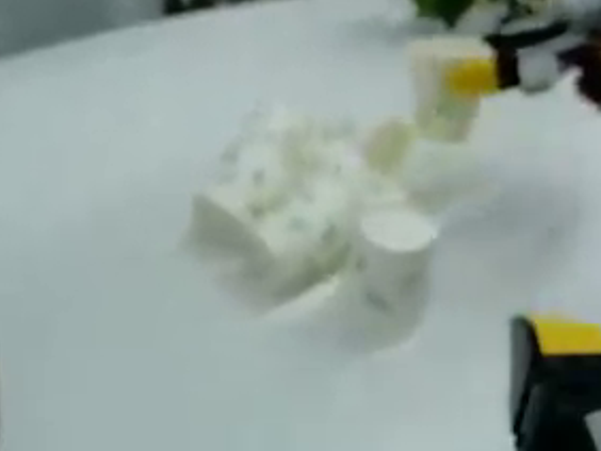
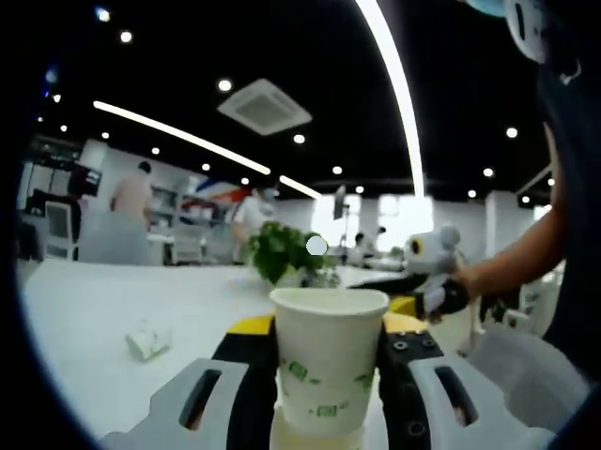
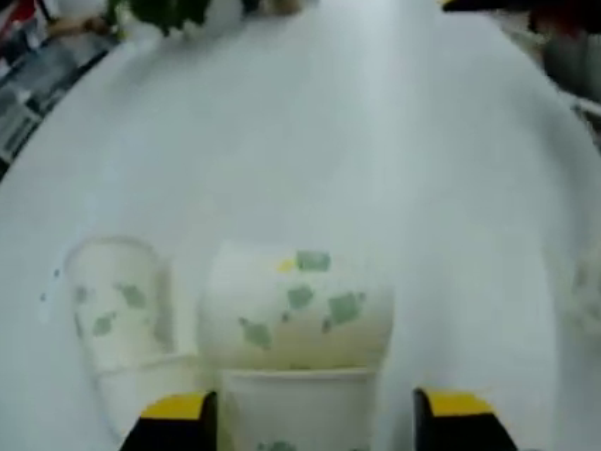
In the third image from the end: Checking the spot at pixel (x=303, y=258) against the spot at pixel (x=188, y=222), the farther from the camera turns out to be the spot at pixel (x=188, y=222).
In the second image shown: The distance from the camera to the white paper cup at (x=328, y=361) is 7.9 cm.
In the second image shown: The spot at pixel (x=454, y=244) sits 25.0 cm from the camera.
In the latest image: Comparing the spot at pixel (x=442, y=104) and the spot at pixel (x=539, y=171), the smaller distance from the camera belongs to the spot at pixel (x=539, y=171).
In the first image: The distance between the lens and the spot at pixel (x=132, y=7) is 101.4 cm.
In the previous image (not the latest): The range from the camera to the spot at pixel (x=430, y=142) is 292.8 cm.
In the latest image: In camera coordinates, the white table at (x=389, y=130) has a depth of 25.8 cm.
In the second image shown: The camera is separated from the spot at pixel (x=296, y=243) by 75.9 cm.
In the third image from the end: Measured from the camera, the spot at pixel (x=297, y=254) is 33.4 cm away.
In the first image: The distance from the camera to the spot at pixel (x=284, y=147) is 43.8 cm.
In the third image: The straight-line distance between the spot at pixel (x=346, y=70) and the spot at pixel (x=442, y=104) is 12.6 cm.
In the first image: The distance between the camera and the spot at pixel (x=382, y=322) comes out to 32.2 cm.
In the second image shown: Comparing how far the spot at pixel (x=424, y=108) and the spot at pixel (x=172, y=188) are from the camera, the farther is the spot at pixel (x=172, y=188).
